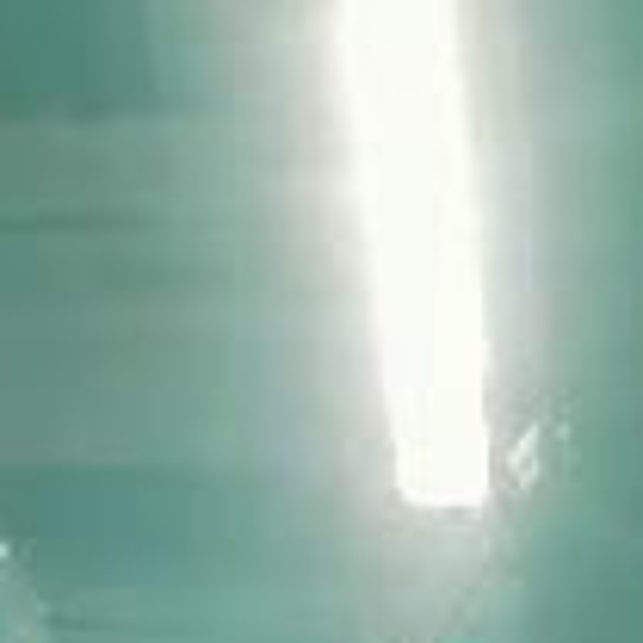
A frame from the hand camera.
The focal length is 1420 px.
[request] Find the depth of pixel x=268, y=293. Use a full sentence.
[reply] In this image, the depth of pixel x=268, y=293 is roughly 32.3 centimeters.
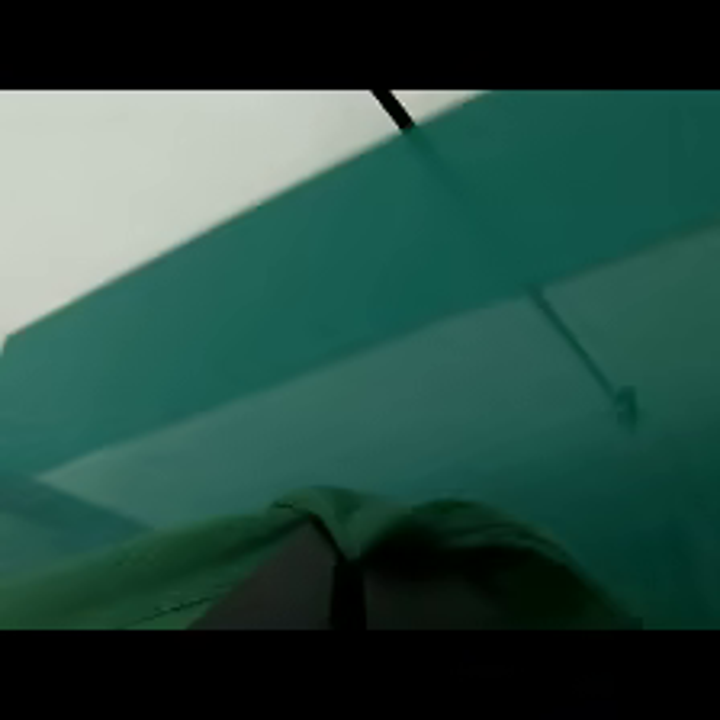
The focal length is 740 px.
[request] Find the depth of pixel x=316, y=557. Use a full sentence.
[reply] In this image, the depth of pixel x=316, y=557 is roughly 15.6 centimeters.
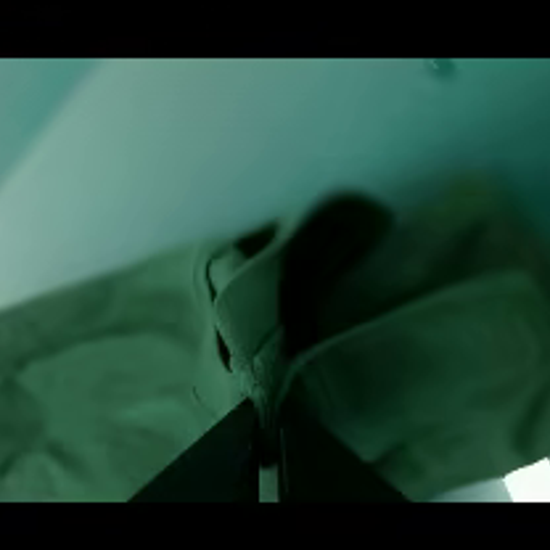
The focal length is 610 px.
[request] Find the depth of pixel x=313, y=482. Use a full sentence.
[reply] In this image, the depth of pixel x=313, y=482 is roughly 13.2 centimeters.
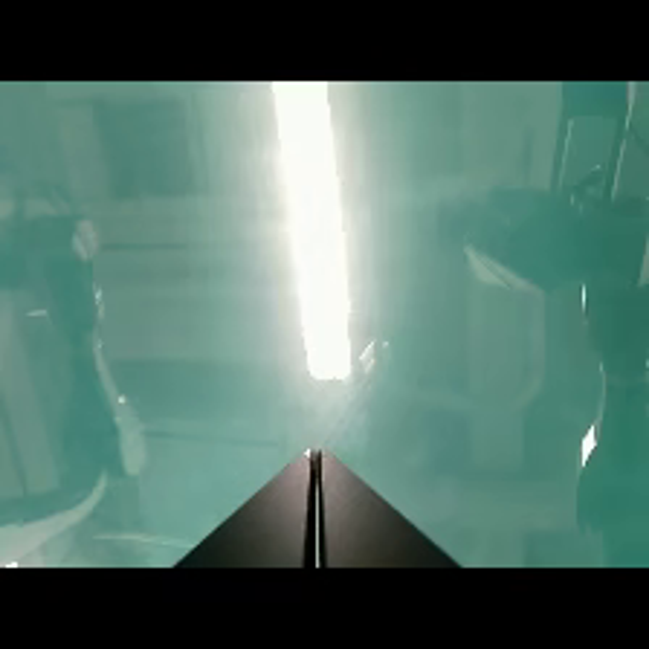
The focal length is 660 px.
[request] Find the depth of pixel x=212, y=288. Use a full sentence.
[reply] In this image, the depth of pixel x=212, y=288 is roughly 32.8 centimeters.
